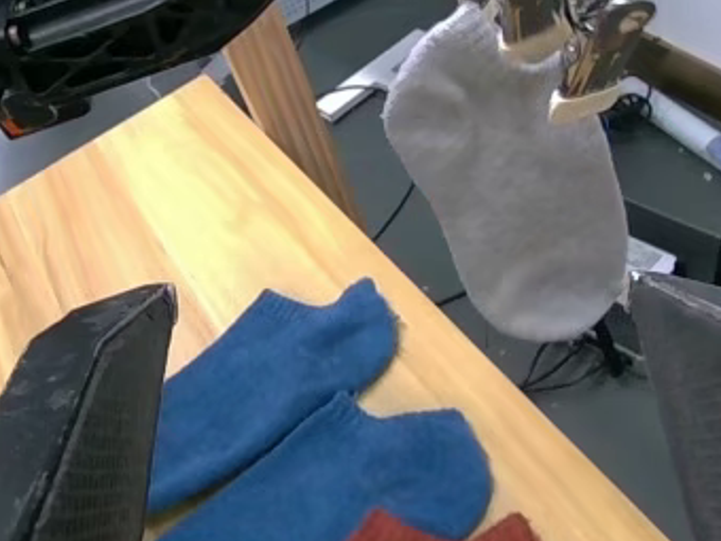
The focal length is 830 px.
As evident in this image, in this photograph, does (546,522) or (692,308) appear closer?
(692,308)

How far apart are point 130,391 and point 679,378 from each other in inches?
2.37

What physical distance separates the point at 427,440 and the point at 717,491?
300 millimetres

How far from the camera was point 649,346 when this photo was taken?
103 mm

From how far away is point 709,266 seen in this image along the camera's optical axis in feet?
3.445

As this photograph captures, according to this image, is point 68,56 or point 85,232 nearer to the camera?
point 68,56

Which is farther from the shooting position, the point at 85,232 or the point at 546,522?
the point at 85,232

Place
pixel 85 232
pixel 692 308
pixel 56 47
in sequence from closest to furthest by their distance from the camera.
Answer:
pixel 692 308
pixel 56 47
pixel 85 232

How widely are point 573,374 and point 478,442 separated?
73.2 cm

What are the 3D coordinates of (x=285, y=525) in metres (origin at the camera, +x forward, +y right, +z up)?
(0.376, -0.034, -0.112)

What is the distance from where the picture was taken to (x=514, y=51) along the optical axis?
23.2 cm

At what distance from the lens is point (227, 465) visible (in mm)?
401

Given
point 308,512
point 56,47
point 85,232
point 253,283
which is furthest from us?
point 85,232

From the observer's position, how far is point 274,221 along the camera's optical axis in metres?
0.526

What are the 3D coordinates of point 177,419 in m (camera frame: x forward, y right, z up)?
(0.433, -0.096, -0.076)

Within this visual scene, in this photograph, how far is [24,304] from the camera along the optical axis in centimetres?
54.8

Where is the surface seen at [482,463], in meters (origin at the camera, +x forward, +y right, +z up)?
(0.369, 0.052, -0.083)

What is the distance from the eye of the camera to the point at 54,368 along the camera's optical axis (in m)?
0.076

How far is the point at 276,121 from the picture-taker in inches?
23.62

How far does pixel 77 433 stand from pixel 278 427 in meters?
0.346

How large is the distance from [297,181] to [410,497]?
245mm

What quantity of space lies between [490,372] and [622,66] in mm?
203

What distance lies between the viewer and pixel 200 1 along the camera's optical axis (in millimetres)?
213
